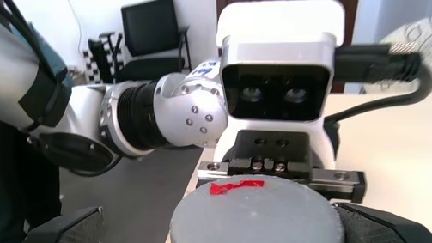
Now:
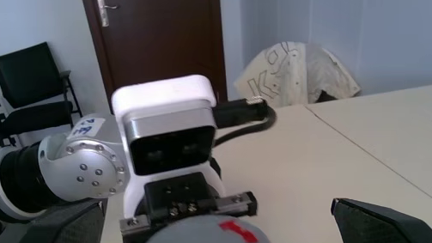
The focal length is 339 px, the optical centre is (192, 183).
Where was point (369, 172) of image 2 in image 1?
out of view
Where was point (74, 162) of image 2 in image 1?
[186, 103]
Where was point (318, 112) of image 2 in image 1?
out of view
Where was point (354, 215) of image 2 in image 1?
on the gripper
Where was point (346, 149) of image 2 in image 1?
out of view
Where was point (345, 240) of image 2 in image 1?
on the gripper
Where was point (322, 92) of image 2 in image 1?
out of view
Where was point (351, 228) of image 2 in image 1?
on the gripper
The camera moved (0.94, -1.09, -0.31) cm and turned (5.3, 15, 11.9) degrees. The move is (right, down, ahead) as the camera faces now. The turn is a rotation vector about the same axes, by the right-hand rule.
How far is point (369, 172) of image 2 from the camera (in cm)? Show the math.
Match in image 1: out of view, so can't triangulate
Estimated depth ≈ 46.7 cm
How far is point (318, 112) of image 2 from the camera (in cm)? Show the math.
Match in image 1: out of view, so can't triangulate
Estimated depth ≈ 68.9 cm
